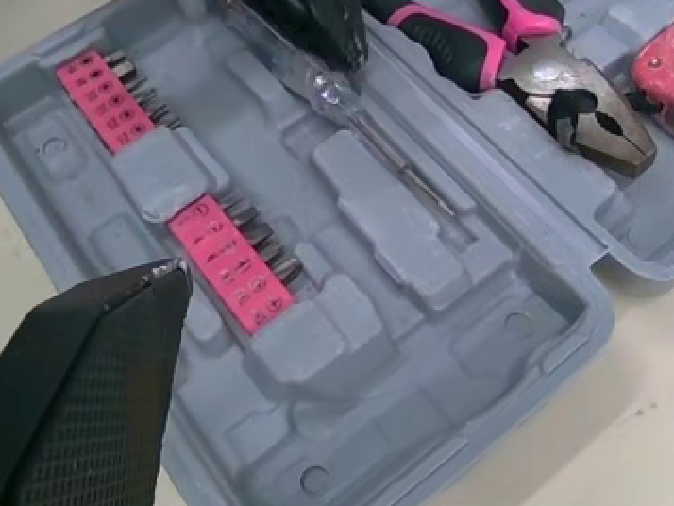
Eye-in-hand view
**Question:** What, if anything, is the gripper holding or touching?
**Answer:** The gripper does not appear to be holding anything.

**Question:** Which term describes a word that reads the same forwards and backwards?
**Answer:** A palindrome

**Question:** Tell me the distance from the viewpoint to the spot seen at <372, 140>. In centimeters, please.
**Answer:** 23.7 centimeters

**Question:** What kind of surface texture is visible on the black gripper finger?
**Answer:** The side of the finger has a fine, grid-like texture.

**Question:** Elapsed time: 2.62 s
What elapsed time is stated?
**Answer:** 2.62 s

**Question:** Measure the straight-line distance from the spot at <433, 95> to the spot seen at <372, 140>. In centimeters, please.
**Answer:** 2.5 centimeters

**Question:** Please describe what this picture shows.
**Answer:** An open grey plastic tool case on a pale surface contains pink holders with metal bits, a slim screwdriver-like tool and pliers with pink and black handles, while a dark gripper finger extends in from the lower left.

